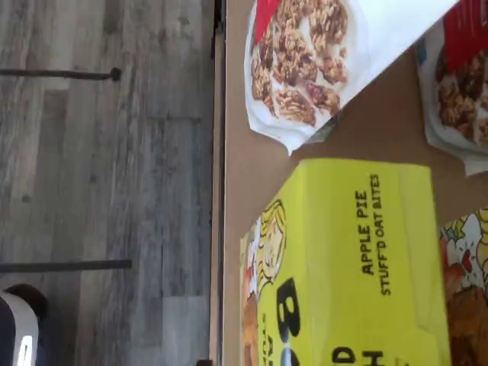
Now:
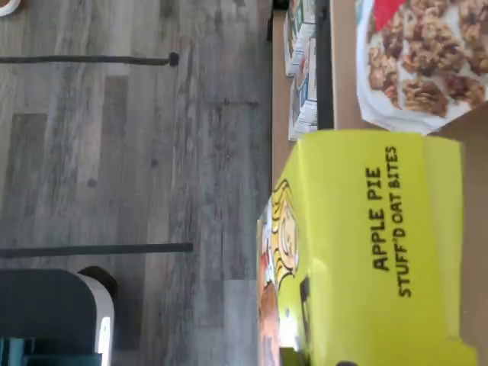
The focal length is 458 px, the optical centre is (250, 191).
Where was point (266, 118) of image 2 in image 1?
[209, 134]
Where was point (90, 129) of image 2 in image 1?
[26, 143]
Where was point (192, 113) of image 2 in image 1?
[134, 128]
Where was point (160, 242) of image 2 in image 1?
[97, 259]
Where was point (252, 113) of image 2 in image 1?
[194, 128]
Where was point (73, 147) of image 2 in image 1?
[8, 162]
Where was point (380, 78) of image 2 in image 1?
[259, 89]
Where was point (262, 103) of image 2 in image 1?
[205, 119]
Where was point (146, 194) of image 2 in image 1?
[83, 210]
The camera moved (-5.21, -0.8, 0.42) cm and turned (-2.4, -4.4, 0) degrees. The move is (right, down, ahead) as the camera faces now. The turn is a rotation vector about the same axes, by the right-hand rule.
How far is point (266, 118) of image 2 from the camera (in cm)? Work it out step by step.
Match in image 1: (209, 134)
Lens distortion: small
Without the rotation = (209, 134) rotated by (2.4, 4.4, 0) degrees = (244, 115)
Parallax in x = 244 - 266 = -22 px
Pixels from centre = 244 - 250 = -6 px
Depth = (focal length × move right - pixels from centre × move ahead) / parallax = (458 × (-5.21) - (-6) × 0.42) / (-22) = (-2386.18 - (-2.52)) / (-22) = -2383.66 / (-22) = 108.3 cm
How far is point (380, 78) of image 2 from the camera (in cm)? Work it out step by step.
Match in image 1: (259, 89)
Lens distortion: small
Without the rotation = (259, 89) rotated by (2.4, 4.4, 0) degrees = (295, 68)
Parallax in x = 295 - 380 = -85 px
Pixels from centre = 295 - 250 = 45 px
Depth = (focal length × move right - pixels from centre × move ahead) / parallax = (458 × (-5.21) - 45 × 0.42) / (-85) = (-2386.18 - 18.9) / (-85) = -2405.08 / (-85) = 28.3 cm
